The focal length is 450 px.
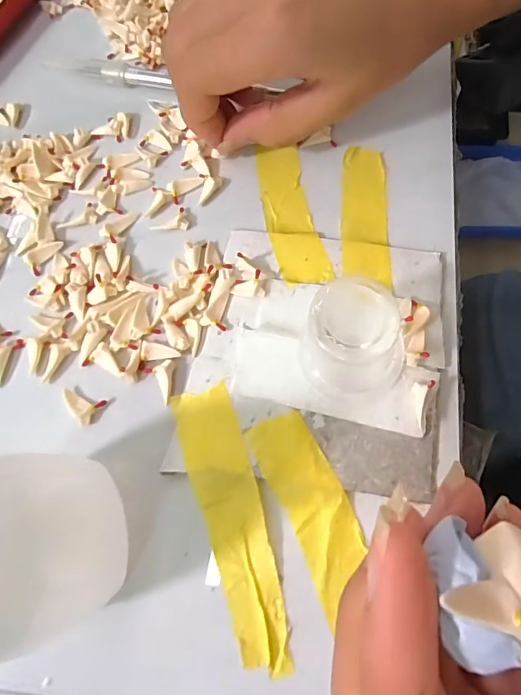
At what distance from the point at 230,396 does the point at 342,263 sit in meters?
0.066

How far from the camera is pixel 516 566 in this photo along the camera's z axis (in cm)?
8.3

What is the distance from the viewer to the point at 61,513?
0.149 meters

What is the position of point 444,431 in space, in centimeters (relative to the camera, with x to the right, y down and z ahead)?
(6.6, 2.7, 15.9)

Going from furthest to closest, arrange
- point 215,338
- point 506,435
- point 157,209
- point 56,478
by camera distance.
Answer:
point 506,435
point 157,209
point 215,338
point 56,478

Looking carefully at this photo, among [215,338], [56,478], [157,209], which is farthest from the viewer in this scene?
[157,209]

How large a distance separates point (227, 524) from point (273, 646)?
0.114 feet

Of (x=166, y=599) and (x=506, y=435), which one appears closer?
(x=166, y=599)

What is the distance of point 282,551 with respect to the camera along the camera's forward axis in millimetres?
161

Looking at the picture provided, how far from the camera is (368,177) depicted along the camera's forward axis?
190 mm

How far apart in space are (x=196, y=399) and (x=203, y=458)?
20 mm

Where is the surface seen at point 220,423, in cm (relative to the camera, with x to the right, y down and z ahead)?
(-1.1, 2.3, 17.1)

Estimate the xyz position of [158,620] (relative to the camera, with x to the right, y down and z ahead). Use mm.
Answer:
(-27, 77, 164)

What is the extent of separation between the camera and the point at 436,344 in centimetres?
16.3

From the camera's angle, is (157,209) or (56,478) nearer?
(56,478)

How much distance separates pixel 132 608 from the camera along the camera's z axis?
0.544ft

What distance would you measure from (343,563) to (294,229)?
0.122 meters

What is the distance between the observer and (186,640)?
0.529 ft

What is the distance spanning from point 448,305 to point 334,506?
0.083 meters

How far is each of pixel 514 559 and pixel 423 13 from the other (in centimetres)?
17.2

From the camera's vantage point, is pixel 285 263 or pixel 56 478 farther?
pixel 285 263

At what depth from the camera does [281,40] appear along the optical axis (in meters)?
0.131

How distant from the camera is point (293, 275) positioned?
7.13 inches
